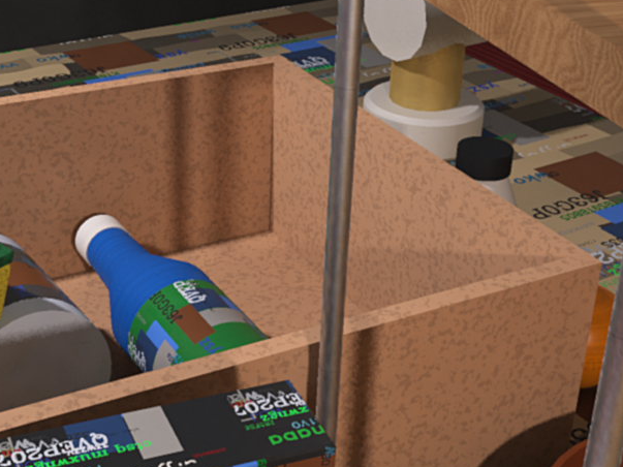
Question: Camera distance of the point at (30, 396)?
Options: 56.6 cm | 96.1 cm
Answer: 56.6 cm

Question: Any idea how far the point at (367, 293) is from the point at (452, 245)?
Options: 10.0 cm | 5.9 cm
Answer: 10.0 cm

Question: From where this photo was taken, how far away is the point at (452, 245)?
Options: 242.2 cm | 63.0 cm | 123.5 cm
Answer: 63.0 cm

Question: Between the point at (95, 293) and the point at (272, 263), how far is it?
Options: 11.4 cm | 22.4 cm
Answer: 11.4 cm

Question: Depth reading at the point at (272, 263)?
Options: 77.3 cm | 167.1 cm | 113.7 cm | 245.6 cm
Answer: 77.3 cm

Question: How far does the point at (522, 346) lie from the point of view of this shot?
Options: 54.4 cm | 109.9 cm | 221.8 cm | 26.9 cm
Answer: 54.4 cm

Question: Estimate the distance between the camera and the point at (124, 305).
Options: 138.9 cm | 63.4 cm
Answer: 63.4 cm

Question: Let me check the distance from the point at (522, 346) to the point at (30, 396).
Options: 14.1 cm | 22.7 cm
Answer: 22.7 cm

